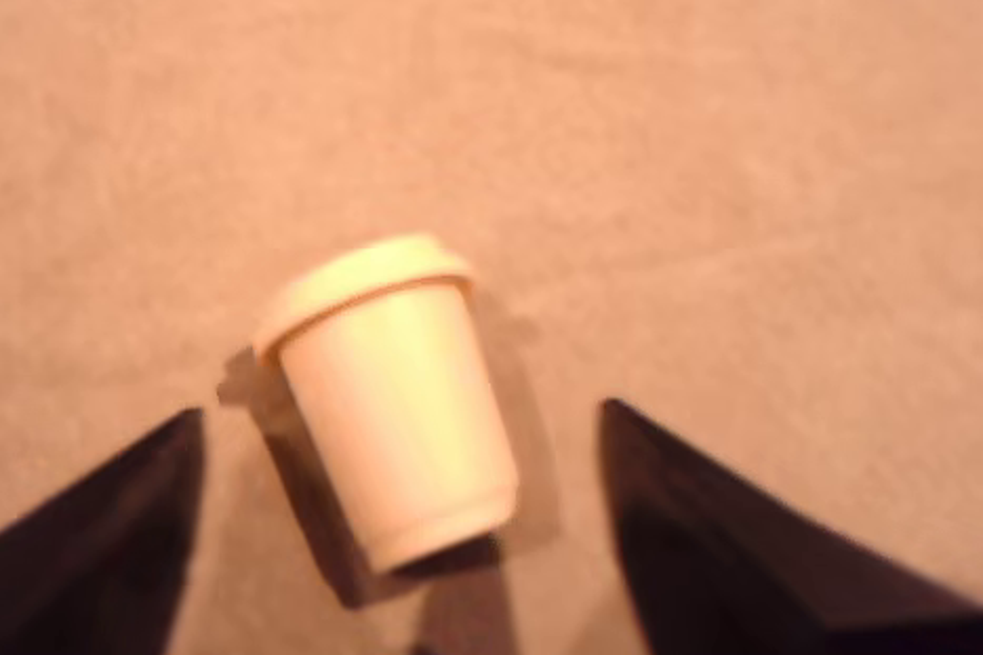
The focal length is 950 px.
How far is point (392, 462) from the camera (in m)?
0.131
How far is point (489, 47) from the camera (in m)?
0.220
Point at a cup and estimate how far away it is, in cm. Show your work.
Pixel: (369, 335)
Edges: (342, 258), (453, 545)
Size in pixels = √((453 - 342)² + (545 - 258)²) = 308 px
True size ≈ 4.2 cm
Depth = focal length · true size / size in pixels = 950 · 4.2 / 308 = 13.0 cm
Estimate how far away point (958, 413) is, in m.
0.183
